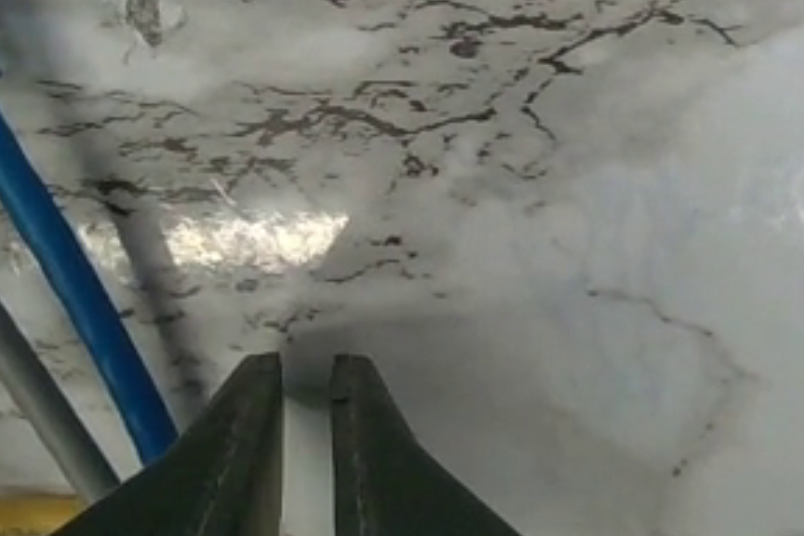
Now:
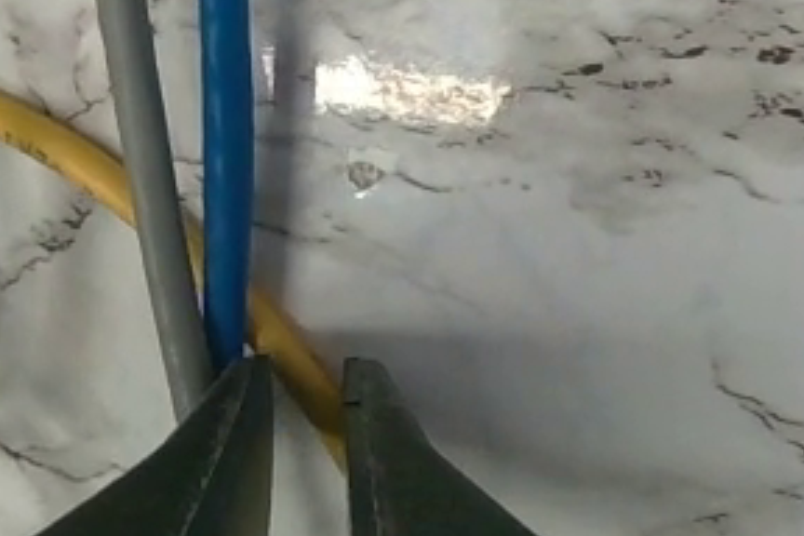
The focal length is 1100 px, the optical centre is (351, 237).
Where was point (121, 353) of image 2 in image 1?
out of view
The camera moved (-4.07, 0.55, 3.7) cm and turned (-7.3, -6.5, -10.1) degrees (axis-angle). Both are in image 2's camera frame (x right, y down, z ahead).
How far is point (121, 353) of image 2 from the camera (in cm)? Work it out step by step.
Match in image 1: out of view, so can't triangulate
Depth by eye ~ 17.1 cm
